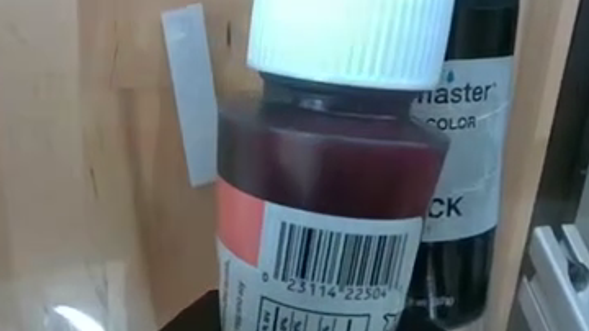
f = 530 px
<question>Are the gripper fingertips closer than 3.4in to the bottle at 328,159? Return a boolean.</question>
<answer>true</answer>
